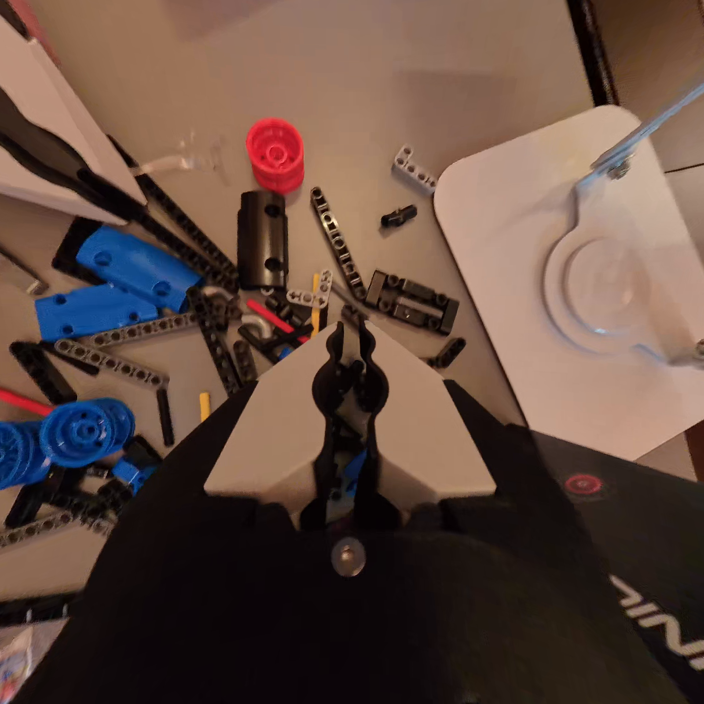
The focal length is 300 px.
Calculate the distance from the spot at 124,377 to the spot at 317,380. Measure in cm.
13 cm
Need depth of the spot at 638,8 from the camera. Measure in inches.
8 in
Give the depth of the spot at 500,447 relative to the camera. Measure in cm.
7 cm
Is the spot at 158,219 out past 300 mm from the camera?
nope
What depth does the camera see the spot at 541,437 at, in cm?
16 cm
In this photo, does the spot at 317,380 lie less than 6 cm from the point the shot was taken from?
nope
